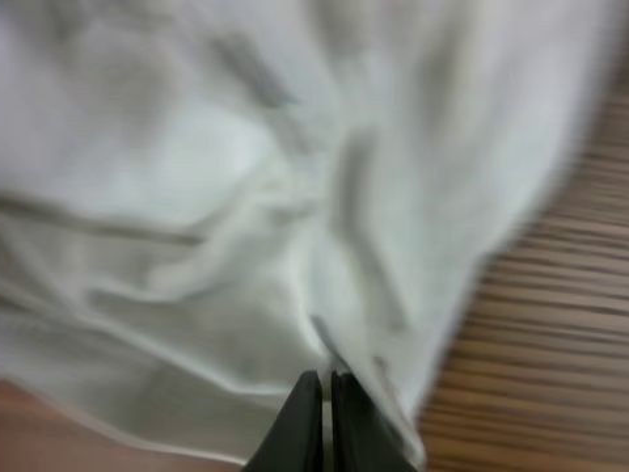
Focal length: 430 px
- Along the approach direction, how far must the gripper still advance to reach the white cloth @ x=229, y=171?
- approximately 4.7 cm
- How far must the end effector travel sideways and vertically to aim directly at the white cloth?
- left by 3.1 cm; up by 3.7 cm
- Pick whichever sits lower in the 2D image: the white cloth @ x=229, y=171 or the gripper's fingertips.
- the gripper's fingertips
